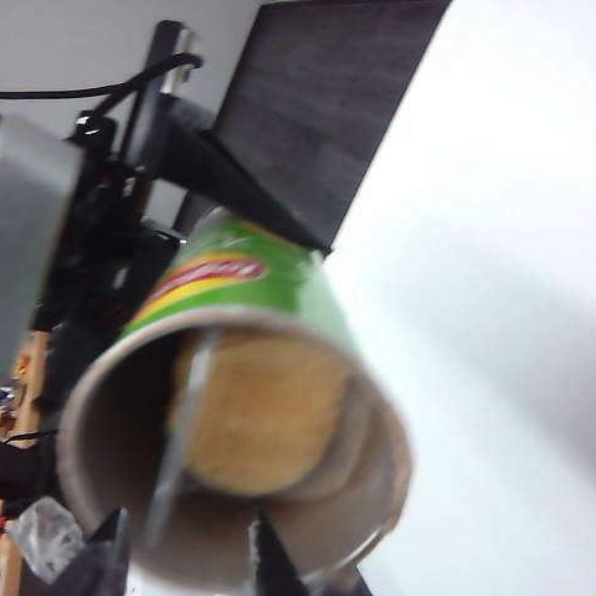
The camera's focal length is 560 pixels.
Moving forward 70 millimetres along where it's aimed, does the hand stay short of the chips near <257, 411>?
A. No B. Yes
A
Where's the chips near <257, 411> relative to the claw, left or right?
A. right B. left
A
